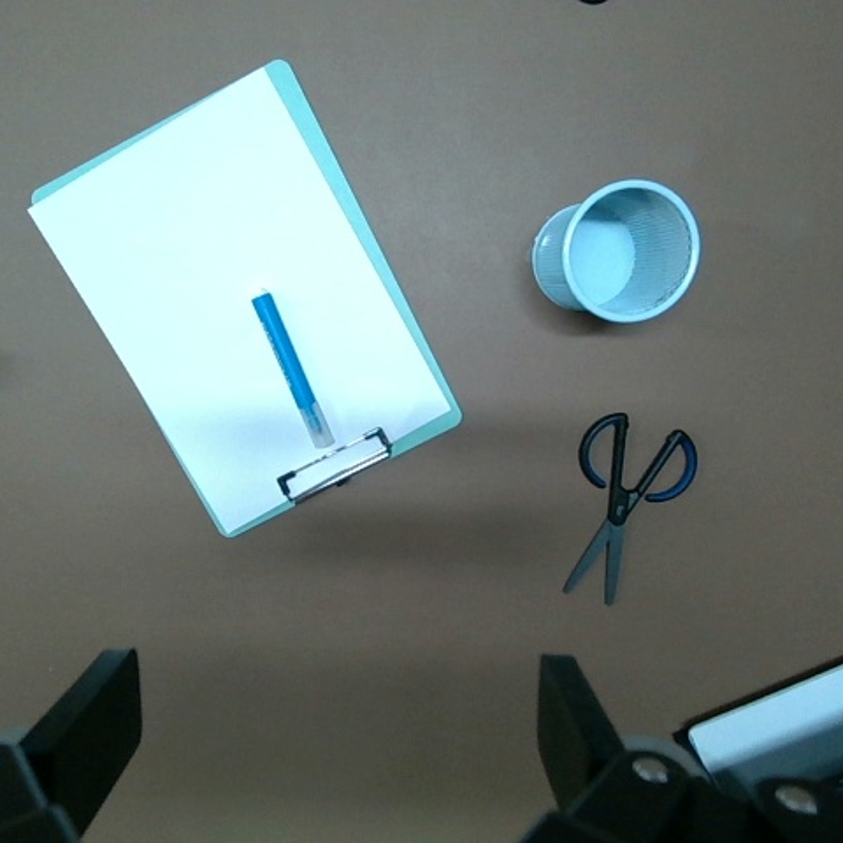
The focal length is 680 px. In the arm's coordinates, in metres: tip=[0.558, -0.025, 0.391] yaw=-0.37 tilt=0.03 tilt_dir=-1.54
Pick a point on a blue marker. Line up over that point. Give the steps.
Blue marker: at (267, 308)
Going straight down, the gripper lands at: (367, 431)
Gap right in the image ~ -0.074 m
Gap up in the image ~ 0.099 m
Image right, in the arm's axes = (cos(yaw), sin(yaw)) = (cos(-0.37), sin(-0.37)) = (0.932, -0.362)
Image up, in the arm's axes = (-sin(yaw), cos(yaw)) = (0.362, 0.932)
Move = gap right * image right + gap up * image up = -0.074 * (0.932, -0.362) + 0.099 * (0.362, 0.932) = (-0.033, 0.119) m
New position = tip + move = (0.558, -0.025) + (-0.033, 0.119) = (0.525, 0.094) m
Distance to move = sqrt((-0.033)**2 + 0.119**2) = 0.123 m
Lined up to begin with (within 0.02 m)? 0.123 >= 0.02, so no
